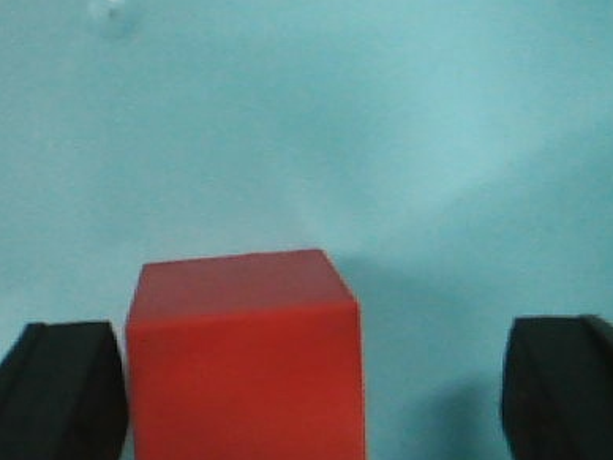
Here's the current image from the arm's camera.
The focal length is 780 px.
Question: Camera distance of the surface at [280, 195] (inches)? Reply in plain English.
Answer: Roughly 6.3 inches from the viewpoint.

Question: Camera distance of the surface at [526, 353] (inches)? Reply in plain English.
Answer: It's roughly 4.3 inches from the lens.

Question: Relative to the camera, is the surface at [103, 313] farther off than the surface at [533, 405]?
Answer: Yes

